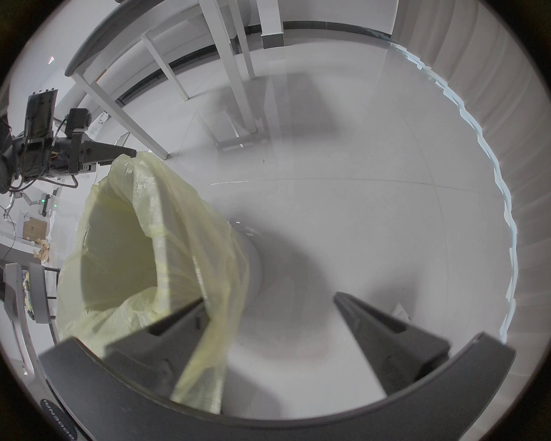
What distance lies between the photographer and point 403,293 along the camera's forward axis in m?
0.245

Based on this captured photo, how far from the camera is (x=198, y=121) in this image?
1.507 ft

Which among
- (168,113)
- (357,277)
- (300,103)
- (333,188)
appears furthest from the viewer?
(168,113)

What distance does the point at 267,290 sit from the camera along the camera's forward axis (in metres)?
0.291

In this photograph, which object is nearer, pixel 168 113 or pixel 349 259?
pixel 349 259

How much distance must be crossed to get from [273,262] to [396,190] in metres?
0.343

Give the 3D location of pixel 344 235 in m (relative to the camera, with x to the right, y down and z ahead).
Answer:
(0.146, 0.030, 0.296)

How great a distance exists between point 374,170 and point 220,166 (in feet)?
1.330

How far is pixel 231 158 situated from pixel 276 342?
1.518 feet

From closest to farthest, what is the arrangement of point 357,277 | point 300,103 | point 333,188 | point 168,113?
point 357,277 → point 333,188 → point 300,103 → point 168,113

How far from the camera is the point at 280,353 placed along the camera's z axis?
0.830 ft

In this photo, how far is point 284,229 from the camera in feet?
1.039

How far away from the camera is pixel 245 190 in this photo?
35.2 cm

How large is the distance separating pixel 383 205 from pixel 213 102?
0.693 metres

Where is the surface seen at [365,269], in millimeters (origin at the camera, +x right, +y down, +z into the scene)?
(188, 100, 273)

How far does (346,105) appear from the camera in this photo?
388 millimetres

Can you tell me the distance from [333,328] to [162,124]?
0.957 m

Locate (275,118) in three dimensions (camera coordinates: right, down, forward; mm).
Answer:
(1, -315, 403)

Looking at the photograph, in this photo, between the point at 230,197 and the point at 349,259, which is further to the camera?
the point at 230,197

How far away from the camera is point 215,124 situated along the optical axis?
0.436 metres

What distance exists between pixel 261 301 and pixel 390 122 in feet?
2.087

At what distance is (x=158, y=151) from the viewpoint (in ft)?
1.291
